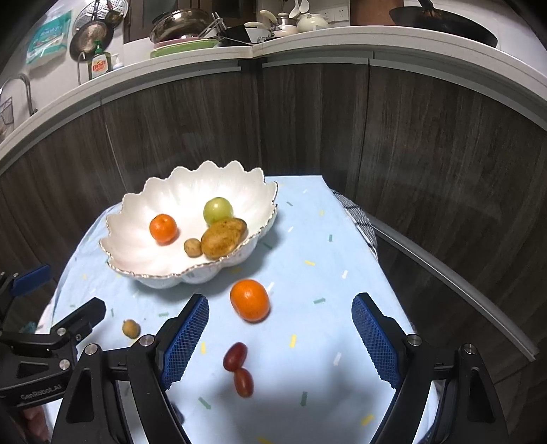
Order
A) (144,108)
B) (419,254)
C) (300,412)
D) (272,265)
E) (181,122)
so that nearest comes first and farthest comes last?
1. (300,412)
2. (272,265)
3. (419,254)
4. (144,108)
5. (181,122)

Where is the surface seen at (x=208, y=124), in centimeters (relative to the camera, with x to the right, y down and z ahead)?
(-18.5, -27.8, 55.6)

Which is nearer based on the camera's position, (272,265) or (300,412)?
(300,412)

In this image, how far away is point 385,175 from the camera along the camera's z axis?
0.362 m

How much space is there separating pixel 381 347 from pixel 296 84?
0.533 metres

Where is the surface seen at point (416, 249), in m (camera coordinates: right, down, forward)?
(0.282, 0.051, 0.357)

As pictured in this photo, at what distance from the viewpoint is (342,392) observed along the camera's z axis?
0.481 ft

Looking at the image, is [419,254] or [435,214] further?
[419,254]

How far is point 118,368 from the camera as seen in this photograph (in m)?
0.052

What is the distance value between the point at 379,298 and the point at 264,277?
0.145m

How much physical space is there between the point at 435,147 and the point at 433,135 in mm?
19

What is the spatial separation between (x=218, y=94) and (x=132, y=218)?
1.349 feet

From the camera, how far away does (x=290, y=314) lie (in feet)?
0.732

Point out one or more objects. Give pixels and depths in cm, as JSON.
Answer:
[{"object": "scalloped bowl", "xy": [136, 209], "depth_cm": 34.2}]

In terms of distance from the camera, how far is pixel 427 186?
295 millimetres

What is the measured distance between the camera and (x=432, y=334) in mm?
360

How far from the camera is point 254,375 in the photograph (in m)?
0.169

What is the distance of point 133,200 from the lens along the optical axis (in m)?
0.340
